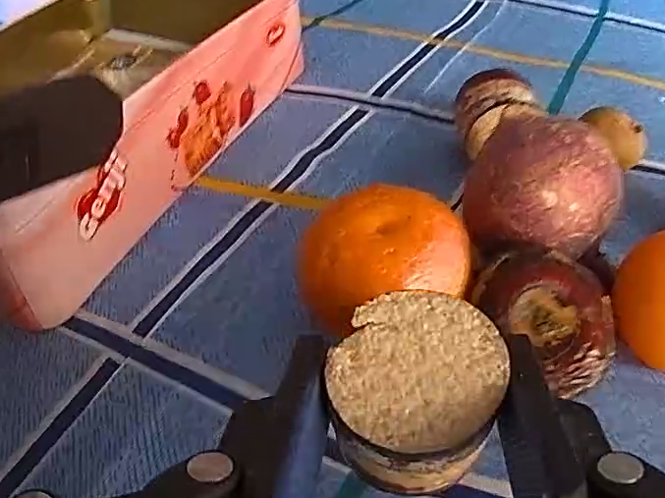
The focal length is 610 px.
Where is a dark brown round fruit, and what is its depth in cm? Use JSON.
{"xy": [545, 182], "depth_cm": 15.8}
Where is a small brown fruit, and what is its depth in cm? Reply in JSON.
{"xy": [633, 134], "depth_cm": 22.1}
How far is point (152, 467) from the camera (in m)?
0.13
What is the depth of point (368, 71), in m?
0.30
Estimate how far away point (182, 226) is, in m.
0.20
